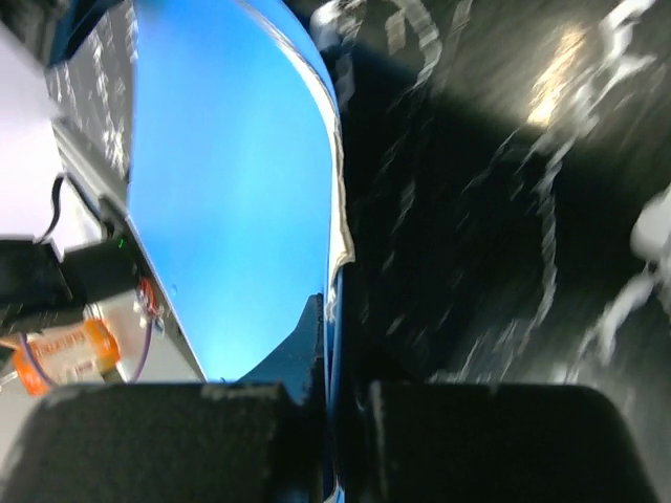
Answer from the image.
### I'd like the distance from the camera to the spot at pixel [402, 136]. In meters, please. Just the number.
0.148

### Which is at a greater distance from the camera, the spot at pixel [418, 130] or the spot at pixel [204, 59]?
spot at pixel [204, 59]

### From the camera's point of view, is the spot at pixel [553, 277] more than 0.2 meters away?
no

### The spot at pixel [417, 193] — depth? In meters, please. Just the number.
0.151

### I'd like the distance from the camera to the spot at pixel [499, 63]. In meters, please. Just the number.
0.115

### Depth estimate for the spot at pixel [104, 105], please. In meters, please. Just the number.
0.389

